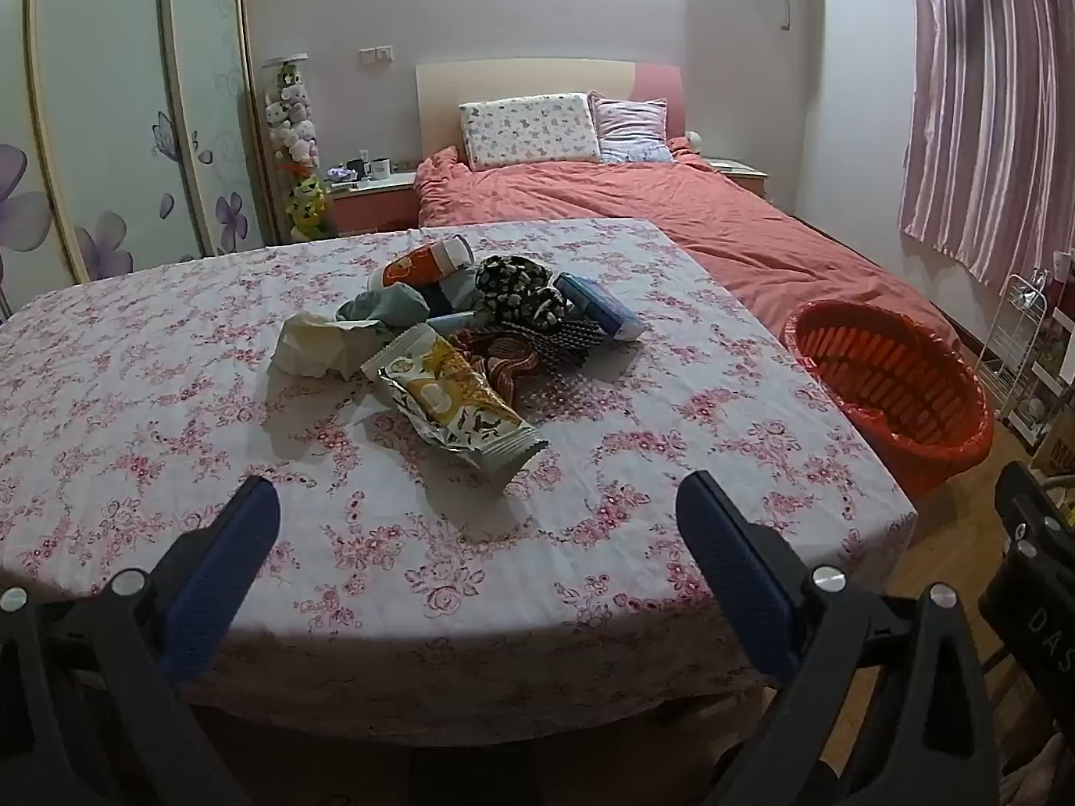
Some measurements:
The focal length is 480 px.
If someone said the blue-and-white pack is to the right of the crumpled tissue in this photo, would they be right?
yes
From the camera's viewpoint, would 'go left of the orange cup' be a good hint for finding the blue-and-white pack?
no
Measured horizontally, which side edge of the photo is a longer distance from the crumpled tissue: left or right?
right
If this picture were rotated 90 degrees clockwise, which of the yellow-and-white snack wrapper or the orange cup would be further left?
the yellow-and-white snack wrapper
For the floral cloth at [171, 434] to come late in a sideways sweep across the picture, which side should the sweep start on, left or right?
right
